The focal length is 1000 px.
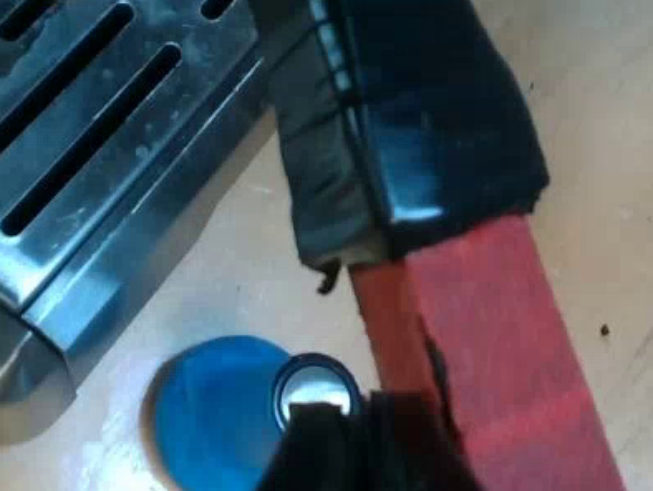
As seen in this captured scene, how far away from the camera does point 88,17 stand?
25.6cm

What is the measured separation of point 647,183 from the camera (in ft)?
1.279

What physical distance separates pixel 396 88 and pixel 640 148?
310 millimetres

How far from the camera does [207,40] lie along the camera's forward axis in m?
0.268

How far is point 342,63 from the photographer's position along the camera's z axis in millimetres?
105

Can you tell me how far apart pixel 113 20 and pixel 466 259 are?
176 mm

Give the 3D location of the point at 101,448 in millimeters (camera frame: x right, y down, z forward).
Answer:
(-64, 58, 287)

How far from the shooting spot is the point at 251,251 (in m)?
0.319

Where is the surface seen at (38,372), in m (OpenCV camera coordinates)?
(-0.067, 0.030, 0.235)

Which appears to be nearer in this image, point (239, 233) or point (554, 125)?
point (239, 233)

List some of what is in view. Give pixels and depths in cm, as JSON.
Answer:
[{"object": "drip tray", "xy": [33, 113], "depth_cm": 24.4}, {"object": "blue tamper", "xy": [224, 422], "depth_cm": 27.2}, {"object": "holder", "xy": [415, 113], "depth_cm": 10.6}]

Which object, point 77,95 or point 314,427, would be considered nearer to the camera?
point 314,427

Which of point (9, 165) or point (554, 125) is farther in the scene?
point (554, 125)

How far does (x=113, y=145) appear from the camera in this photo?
25.0cm

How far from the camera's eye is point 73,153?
9.66 inches

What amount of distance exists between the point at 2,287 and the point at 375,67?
0.496ft

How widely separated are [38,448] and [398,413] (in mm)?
197

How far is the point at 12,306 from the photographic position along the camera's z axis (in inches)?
9.10
